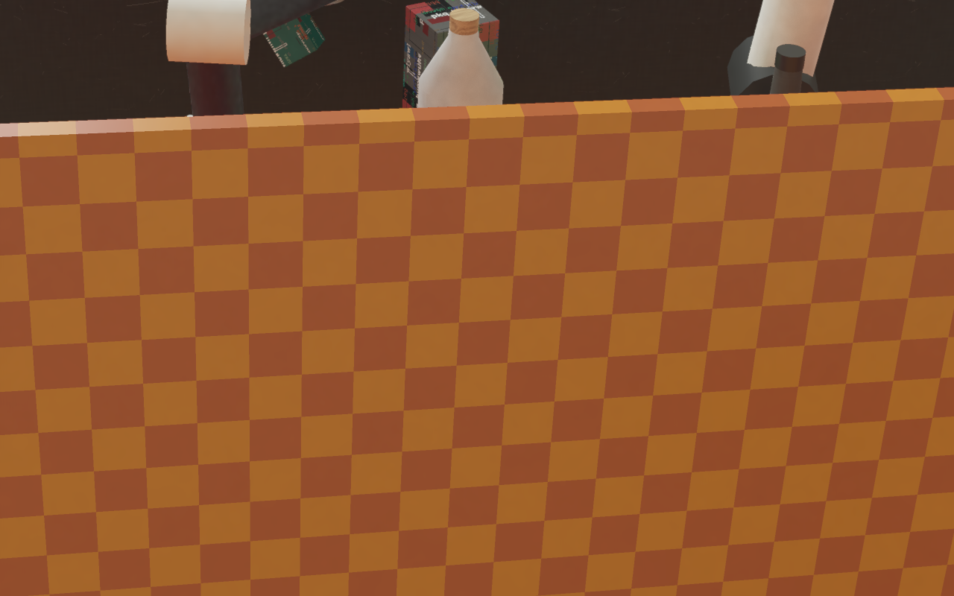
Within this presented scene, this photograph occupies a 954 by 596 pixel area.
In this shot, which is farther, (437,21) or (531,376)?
(437,21)

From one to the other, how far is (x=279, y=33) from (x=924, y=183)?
1090 millimetres

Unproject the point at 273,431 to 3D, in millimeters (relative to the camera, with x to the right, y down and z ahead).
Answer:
(-167, 109, 1871)

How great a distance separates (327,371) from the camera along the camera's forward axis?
184.7 cm

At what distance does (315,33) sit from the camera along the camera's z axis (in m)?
2.746

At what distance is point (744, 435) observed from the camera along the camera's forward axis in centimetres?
195.8

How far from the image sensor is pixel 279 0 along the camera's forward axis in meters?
2.224

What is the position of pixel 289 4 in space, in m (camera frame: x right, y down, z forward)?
(-0.184, -0.288, 2.247)

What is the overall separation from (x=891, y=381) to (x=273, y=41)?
3.457ft

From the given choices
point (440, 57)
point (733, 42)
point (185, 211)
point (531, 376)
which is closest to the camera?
point (185, 211)

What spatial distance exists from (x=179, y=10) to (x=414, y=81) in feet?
1.689

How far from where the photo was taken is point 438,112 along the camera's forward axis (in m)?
1.747

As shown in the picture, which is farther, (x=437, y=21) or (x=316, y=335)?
(x=437, y=21)

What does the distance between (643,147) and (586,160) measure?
46 millimetres

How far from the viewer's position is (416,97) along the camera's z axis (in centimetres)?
257.9

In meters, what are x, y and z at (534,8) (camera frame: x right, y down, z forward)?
(0.073, -0.364, 2.873)

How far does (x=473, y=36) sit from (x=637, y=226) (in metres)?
0.569

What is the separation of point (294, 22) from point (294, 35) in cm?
1.6

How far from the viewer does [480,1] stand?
2854mm

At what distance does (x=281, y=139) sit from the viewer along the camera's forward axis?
172.3 cm

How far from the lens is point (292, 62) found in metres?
2.741

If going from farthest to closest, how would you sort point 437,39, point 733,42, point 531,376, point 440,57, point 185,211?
1. point 733,42
2. point 437,39
3. point 440,57
4. point 531,376
5. point 185,211
